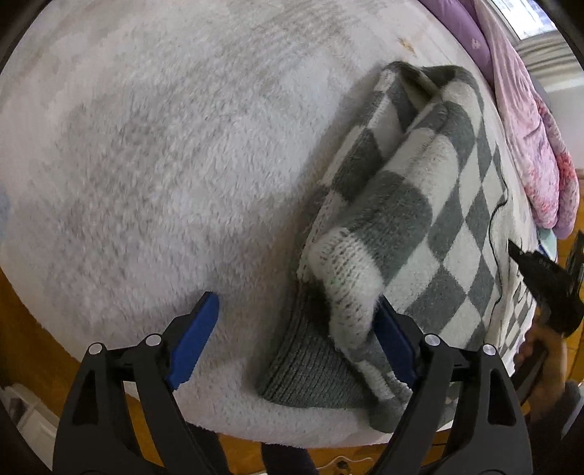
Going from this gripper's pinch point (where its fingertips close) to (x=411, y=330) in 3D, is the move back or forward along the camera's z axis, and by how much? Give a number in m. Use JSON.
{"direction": "back", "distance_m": 0.052}

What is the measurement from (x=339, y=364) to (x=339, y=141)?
151mm

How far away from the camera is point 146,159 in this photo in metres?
0.10

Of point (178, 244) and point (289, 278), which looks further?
point (289, 278)

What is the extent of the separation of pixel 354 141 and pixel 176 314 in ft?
0.50

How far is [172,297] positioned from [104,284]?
4.4cm

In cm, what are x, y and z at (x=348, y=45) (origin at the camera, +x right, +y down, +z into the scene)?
(5.3, -18.2, 15.3)

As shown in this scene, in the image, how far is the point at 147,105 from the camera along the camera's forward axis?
0.10m

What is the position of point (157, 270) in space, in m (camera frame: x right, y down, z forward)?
(-0.074, 0.019, 0.106)

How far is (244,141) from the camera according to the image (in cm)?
12.4

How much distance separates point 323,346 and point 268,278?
5.3 centimetres

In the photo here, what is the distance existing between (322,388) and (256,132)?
169 millimetres

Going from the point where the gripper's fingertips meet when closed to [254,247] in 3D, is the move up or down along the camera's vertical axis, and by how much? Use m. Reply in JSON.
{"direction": "up", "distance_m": 0.028}

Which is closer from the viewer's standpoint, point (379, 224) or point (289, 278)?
point (379, 224)

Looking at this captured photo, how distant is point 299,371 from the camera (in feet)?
0.38

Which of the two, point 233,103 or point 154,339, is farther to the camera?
point 233,103

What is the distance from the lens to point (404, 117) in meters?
0.15

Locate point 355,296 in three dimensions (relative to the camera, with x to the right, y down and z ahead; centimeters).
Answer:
(2.9, 2.8, 9.6)

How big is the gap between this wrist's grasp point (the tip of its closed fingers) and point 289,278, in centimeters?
0.9

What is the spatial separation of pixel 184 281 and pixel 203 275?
12 millimetres

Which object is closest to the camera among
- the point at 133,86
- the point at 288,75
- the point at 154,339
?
the point at 154,339

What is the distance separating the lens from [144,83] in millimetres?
97

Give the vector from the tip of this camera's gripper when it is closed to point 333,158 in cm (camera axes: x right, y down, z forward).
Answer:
(2.8, -8.7, 1.4)

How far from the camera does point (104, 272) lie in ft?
0.30

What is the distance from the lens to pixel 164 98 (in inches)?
4.08

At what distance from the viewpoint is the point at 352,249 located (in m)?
0.10

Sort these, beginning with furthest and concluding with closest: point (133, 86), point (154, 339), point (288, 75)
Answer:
point (288, 75), point (133, 86), point (154, 339)
